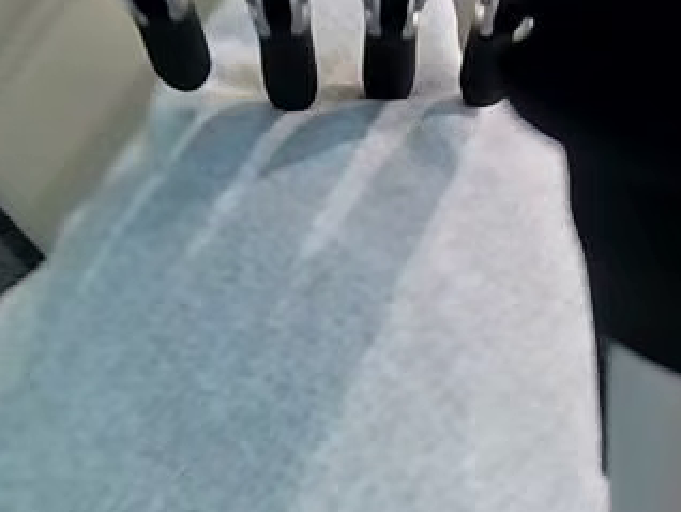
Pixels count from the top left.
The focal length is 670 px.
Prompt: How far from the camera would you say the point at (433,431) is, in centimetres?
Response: It's roughly 15.1 cm from the lens.

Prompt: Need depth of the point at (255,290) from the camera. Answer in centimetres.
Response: I'd estimate 16.5 cm.

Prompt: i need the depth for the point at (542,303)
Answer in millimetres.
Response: Maybe 165 mm.

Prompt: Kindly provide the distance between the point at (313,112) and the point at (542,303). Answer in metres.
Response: Approximately 0.075 m.

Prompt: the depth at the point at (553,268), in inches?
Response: 6.7 in, roughly.

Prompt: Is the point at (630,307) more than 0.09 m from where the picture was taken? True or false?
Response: False.

